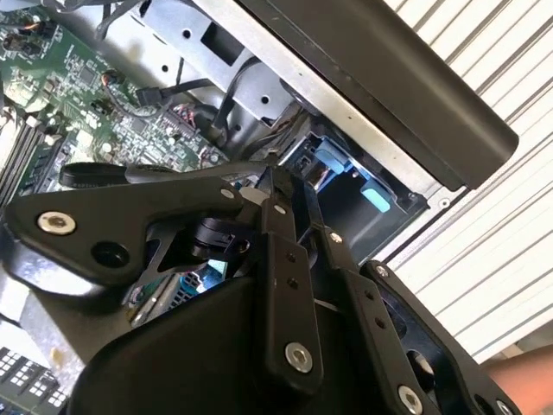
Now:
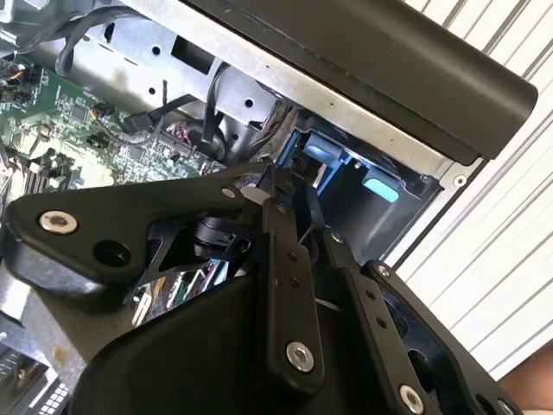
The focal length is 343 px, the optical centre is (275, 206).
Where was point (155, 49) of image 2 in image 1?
[185, 33]
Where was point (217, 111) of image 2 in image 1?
[232, 102]
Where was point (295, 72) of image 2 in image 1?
[325, 85]
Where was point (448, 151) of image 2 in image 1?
[438, 176]
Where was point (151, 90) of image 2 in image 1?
[164, 67]
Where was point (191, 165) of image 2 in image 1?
[191, 147]
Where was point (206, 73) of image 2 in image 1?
[230, 64]
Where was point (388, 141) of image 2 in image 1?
[391, 158]
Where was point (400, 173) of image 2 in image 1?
[393, 188]
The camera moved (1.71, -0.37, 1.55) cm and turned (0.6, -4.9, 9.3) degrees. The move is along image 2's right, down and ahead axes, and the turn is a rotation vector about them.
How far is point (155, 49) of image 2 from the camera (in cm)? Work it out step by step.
In image 1: (185, 33)
Lens distortion: small
With the camera's turn undone = (185, 33) rotated by (-0.6, 4.9, -9.3) degrees = (190, 55)
Disparity in x = 190 − 155 = 35 px
Pixels from centre = 190 − 275 = -85 px
Depth = (focal length × move right − pixels from centre × move ahead) / disparity = (343 × 1.71 − (-85) × 1.55) / 35 = (586.53 − (-131.75)) / 35 = 718.28 / 35 = 20.5 cm
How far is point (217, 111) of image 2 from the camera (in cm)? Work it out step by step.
In image 1: (232, 102)
Lens distortion: small
With the camera's turn undone = (232, 102) rotated by (-0.6, 4.9, -9.3) degrees = (246, 113)
Disparity in x = 246 − 217 = 29 px
Pixels from centre = 246 − 275 = -29 px
Depth = (focal length × move right − pixels from centre × move ahead) / disparity = (343 × 1.71 − (-29) × 1.55) / 29 = (586.53 − (-44.95)) / 29 = 631.48 / 29 = 21.8 cm
